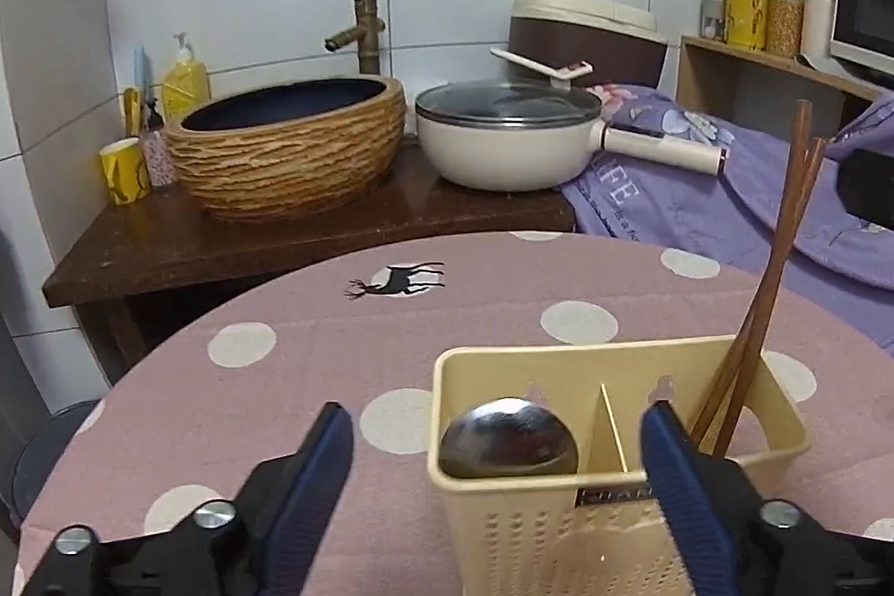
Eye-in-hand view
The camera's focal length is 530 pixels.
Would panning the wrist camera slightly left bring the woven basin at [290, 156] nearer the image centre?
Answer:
Yes
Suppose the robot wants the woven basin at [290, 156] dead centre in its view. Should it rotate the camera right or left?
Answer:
Left
